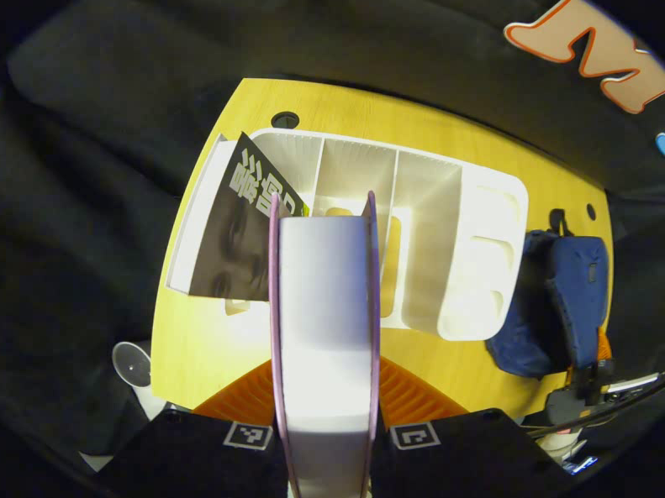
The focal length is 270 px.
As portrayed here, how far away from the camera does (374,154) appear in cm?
28.3

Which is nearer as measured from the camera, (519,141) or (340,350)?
(340,350)

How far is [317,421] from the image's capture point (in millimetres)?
80

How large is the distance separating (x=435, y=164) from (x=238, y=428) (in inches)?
12.57

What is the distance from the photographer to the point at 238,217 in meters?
0.217

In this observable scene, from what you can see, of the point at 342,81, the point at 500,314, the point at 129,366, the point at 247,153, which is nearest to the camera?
the point at 247,153

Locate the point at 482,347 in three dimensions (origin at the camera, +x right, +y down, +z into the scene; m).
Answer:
(0.292, 0.217, 0.435)

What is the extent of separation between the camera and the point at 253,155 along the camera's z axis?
8.64 inches

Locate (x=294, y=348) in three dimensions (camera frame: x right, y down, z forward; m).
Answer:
(-0.013, 0.039, 0.088)

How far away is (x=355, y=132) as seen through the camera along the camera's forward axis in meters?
0.436

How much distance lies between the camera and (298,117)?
1.415ft

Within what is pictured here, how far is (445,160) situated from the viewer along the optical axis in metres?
0.275

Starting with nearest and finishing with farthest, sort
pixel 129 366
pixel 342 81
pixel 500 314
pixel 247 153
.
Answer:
pixel 247 153 → pixel 500 314 → pixel 342 81 → pixel 129 366

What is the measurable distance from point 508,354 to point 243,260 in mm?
517

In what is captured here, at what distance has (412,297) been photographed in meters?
0.399

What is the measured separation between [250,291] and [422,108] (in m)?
0.490

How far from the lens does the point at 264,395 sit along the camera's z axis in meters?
0.092

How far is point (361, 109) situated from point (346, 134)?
75 mm

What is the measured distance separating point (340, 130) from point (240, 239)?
32.4 centimetres

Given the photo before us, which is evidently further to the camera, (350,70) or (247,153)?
(350,70)

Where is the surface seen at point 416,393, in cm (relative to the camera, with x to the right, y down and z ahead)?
(3.5, 6.8, 9.2)

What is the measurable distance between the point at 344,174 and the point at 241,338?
1.067 feet

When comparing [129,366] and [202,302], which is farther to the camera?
[129,366]
